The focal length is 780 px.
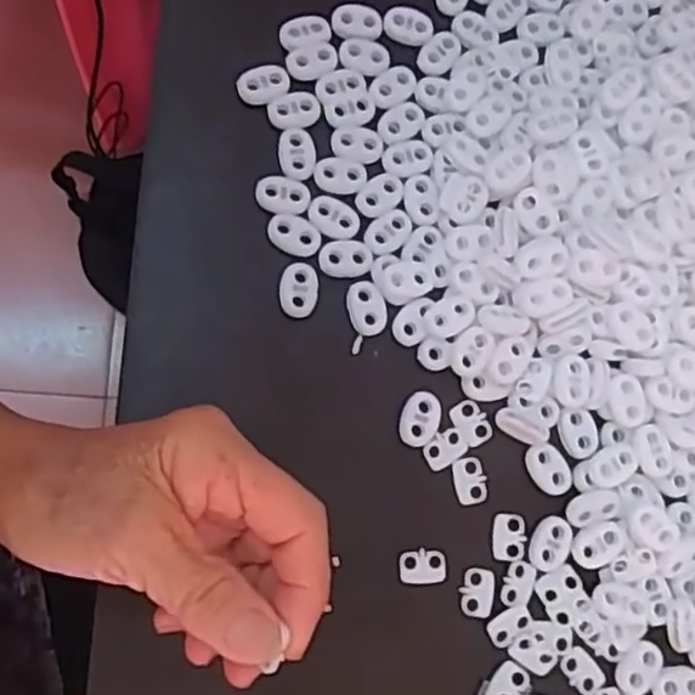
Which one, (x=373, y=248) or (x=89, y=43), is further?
(x=89, y=43)

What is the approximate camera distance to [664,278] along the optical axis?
338mm

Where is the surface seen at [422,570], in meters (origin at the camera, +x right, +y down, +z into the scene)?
(0.030, 0.089, 0.312)

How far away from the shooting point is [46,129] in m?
1.13

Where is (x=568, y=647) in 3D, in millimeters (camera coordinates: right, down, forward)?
(89, 121, 318)

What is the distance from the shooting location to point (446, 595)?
1.027ft

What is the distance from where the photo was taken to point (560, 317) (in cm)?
32.6

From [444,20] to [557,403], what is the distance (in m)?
0.18

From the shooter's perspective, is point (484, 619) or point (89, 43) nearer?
point (484, 619)

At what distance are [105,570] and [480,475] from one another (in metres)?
0.16

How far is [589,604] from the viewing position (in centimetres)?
32.1

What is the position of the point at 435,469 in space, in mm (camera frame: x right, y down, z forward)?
(36, 50, 322)

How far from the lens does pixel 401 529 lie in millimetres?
313

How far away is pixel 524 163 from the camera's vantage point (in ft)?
1.10

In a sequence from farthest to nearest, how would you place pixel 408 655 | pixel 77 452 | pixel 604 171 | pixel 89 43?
1. pixel 89 43
2. pixel 604 171
3. pixel 408 655
4. pixel 77 452

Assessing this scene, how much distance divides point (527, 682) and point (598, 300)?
0.16 m

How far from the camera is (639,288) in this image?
1.095 feet

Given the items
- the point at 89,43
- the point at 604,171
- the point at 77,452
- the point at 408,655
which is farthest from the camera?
the point at 89,43

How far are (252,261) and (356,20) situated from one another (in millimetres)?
120

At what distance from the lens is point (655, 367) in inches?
13.14

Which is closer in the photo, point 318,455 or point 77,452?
point 77,452

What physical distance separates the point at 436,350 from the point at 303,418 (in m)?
0.06

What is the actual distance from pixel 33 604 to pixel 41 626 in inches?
0.58
